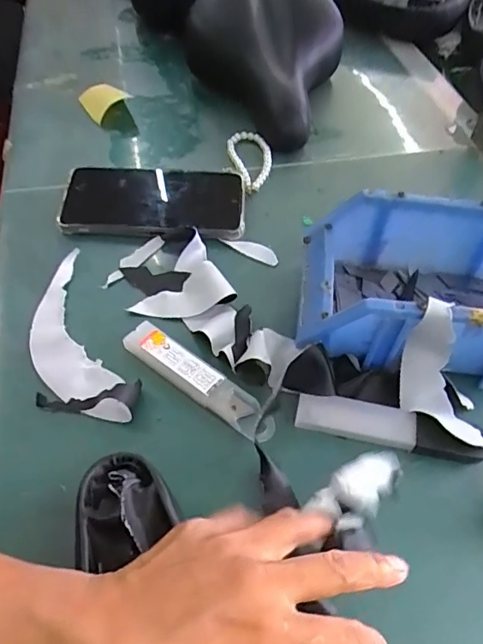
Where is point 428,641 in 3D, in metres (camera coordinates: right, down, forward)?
(0.106, 0.182, 0.286)

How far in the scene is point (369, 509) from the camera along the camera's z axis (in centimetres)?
27.1

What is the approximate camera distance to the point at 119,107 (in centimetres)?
58.9

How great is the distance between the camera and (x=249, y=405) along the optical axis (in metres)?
0.347

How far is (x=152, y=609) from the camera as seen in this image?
18.9 cm

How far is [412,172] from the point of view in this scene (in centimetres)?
58.9

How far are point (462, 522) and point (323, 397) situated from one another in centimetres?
11.5

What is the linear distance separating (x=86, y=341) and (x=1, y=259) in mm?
115

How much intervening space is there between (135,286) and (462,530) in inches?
11.66

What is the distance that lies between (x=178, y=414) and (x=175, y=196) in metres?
0.226

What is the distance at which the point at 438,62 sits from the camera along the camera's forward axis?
0.810 meters

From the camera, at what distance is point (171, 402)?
14.00 inches

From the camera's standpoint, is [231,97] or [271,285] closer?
[271,285]

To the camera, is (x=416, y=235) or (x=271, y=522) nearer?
(x=271, y=522)

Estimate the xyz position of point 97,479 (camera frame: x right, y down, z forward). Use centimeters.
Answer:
(-8.2, 8.9, 28.7)

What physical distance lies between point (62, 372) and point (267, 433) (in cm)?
15.2

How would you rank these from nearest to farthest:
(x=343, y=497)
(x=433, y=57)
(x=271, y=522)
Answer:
(x=271, y=522)
(x=343, y=497)
(x=433, y=57)

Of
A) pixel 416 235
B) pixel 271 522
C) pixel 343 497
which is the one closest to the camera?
pixel 271 522

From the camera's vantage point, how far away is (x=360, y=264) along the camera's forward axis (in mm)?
441

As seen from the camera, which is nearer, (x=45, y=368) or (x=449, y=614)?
(x=449, y=614)

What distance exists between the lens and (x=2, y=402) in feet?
1.166

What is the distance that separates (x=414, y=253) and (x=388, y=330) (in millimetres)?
125

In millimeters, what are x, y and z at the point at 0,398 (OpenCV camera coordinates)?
(-170, 54, 356)
